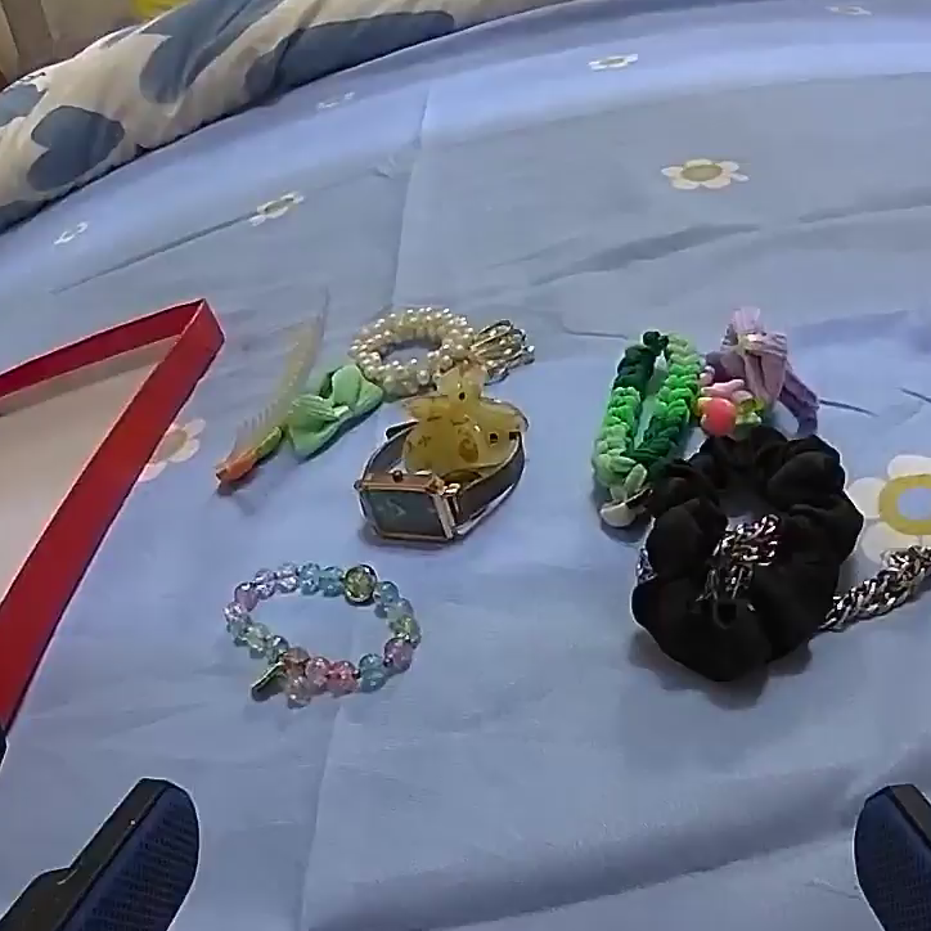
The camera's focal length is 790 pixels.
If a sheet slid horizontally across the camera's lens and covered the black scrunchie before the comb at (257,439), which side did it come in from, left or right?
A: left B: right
B: right
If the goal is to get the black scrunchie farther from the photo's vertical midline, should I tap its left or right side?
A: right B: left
B: left
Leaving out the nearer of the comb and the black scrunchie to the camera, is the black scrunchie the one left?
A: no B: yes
A: no
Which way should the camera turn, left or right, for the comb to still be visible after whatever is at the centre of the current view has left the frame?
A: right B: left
B: left
